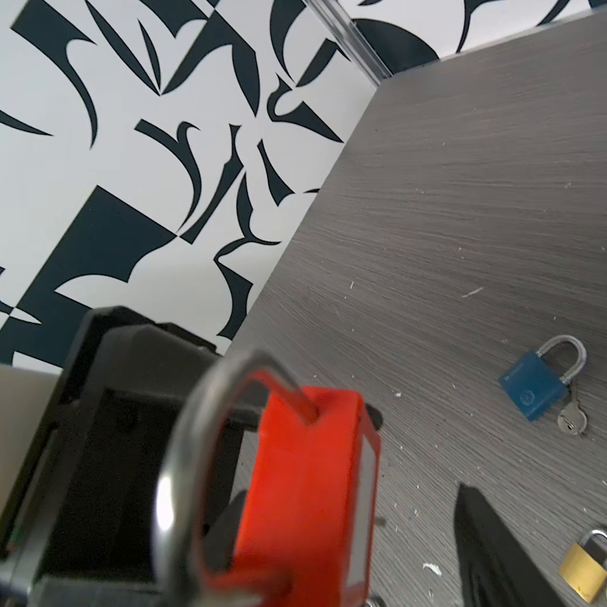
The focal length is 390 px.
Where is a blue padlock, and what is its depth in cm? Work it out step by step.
Pixel: (535, 387)
Edge pixels: (512, 400), (583, 346)
Size in the image = √((583 - 512)² + (400 - 346)²) = 89 px
Actual size ≈ 6.2 cm
Distance = focal length · actual size / size in the image = 390 · 6.2 / 89 = 27.2 cm
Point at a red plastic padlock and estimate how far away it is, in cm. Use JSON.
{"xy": [296, 580], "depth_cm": 6.8}
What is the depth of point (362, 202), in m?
0.613
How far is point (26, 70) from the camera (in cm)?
54.4
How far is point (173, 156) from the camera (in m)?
0.667
